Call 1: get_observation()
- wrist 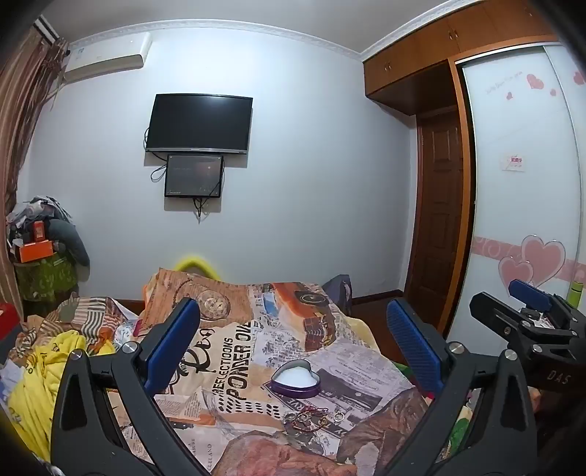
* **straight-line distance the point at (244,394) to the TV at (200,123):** 152.7 centimeters
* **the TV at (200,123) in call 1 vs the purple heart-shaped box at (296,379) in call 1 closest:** The purple heart-shaped box
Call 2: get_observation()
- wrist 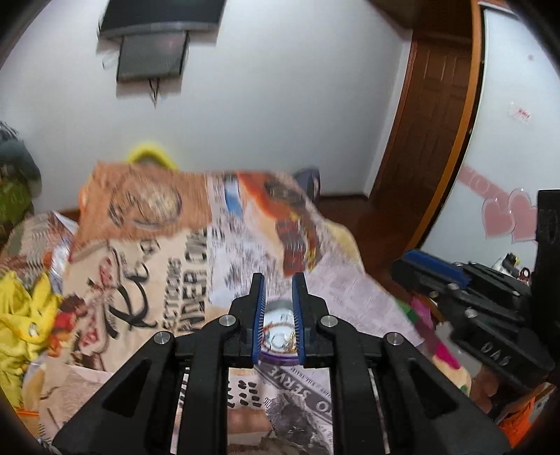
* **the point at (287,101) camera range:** 131.6 centimeters
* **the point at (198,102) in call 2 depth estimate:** 107.9 centimeters
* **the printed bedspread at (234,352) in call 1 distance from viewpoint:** 49.4 centimeters
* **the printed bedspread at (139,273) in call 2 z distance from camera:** 29.3 centimeters
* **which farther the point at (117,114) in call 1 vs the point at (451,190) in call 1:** The point at (451,190) in call 1
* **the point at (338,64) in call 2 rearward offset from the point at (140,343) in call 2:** 105.9 centimeters
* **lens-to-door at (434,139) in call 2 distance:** 138.4 centimeters
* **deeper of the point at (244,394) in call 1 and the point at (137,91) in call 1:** The point at (137,91) in call 1
